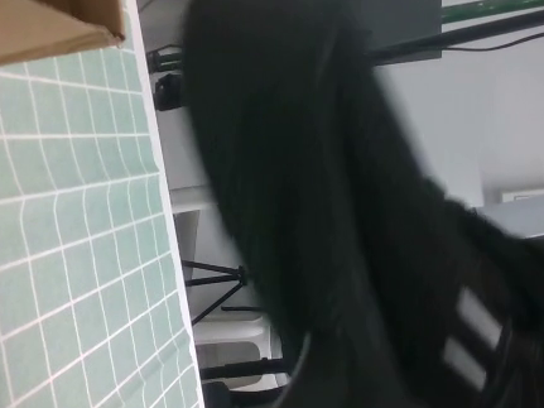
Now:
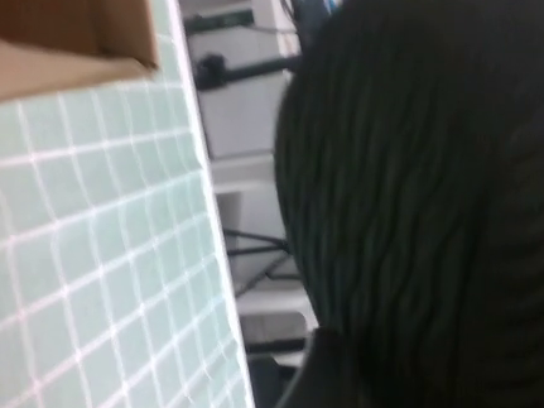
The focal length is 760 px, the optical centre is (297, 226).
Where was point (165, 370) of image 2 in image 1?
[120, 348]
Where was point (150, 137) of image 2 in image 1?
[112, 135]
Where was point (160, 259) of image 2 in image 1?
[118, 248]
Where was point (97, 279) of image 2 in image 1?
[59, 254]
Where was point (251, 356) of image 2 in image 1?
[204, 381]
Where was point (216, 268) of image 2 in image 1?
[170, 265]
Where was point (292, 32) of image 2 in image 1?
hidden
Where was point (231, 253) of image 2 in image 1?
[187, 282]
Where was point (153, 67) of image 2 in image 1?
[120, 37]
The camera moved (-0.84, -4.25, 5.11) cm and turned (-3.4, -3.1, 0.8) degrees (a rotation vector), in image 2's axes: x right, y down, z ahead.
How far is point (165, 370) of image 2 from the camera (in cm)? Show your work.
Match in image 1: (120, 348)
Lens distortion: small
Corrected for the turn = (120, 348) rotated by (3.4, 3.1, -0.8) degrees = (165, 303)
Disparity in y = 303 - 370 = -67 px
Pixels from centre = 303 - 226 = 77 px
Depth = (focal length * move down - pixels from centre * move ahead) / disparity = (760 * (-4.25) - 77 * 5.11) / (-67) = (-3230 - 393.47) / (-67) = -3623.47 / (-67) = 54.1 cm
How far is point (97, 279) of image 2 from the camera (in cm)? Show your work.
Match in image 1: (59, 254)
Lens distortion: small
Corrected for the turn = (59, 254) rotated by (3.4, 3.1, -0.8) degrees = (104, 212)
Disparity in y = 212 - 279 = -67 px
Pixels from centre = 212 - 226 = -14 px
Depth = (focal length * move down - pixels from centre * move ahead) / disparity = (760 * (-4.25) - (-14) * 5.11) / (-67) = (-3230 - (-71.54)) / (-67) = -3158.46 / (-67) = 47.1 cm
